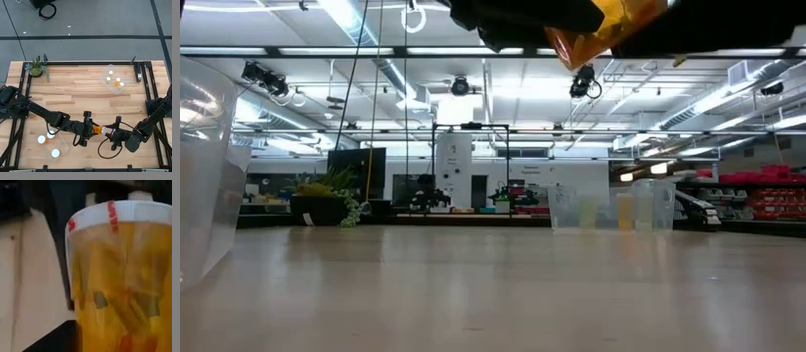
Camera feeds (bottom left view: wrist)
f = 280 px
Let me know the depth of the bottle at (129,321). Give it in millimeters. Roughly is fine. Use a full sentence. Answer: The estimated depth of the bottle at (129,321) from the camera is 88 mm.
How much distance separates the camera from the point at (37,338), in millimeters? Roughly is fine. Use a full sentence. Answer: From the viewpoint of this photo, the point at (37,338) is 304 mm away.
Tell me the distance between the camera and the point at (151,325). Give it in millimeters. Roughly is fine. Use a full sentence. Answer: The point at (151,325) sits 88 mm from the camera.
